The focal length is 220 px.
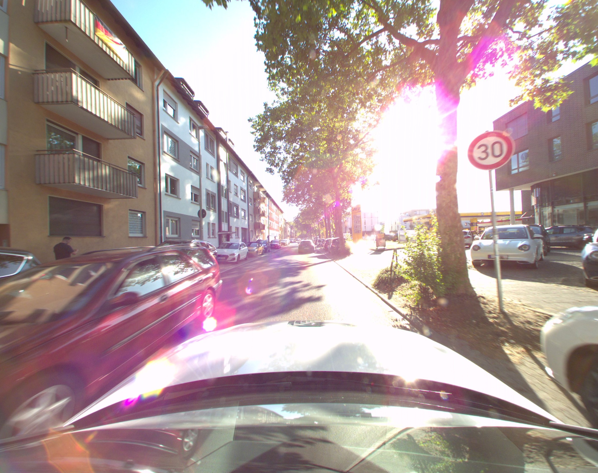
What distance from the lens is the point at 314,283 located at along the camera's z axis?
753 cm

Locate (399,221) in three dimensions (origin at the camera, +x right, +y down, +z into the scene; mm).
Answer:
(2445, -339, 5671)

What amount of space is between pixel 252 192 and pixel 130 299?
126 feet

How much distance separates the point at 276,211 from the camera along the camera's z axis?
73.0m

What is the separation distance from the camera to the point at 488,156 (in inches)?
140

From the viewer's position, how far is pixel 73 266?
3.04 m

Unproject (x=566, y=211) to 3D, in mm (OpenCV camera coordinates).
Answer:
(22108, -1972, 18747)

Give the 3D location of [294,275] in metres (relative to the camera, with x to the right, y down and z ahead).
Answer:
(-0.37, 1.63, 9.17)

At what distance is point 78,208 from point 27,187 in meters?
1.86

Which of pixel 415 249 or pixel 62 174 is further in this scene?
pixel 62 174

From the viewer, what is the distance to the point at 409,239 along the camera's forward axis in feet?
17.7

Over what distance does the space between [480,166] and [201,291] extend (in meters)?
5.16

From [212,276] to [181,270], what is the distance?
0.59 meters

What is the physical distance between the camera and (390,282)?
6.56m

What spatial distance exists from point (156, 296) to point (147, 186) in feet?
43.2

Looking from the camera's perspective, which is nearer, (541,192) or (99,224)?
(99,224)

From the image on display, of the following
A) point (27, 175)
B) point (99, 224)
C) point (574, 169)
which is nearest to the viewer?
point (27, 175)

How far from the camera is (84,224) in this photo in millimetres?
9448

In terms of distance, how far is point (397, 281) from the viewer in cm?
651

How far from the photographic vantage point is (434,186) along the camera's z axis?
15.4 feet

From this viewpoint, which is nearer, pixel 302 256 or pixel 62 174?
pixel 62 174

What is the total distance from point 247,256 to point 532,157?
16987mm

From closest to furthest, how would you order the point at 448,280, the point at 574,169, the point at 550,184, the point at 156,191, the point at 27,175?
the point at 448,280, the point at 27,175, the point at 156,191, the point at 574,169, the point at 550,184
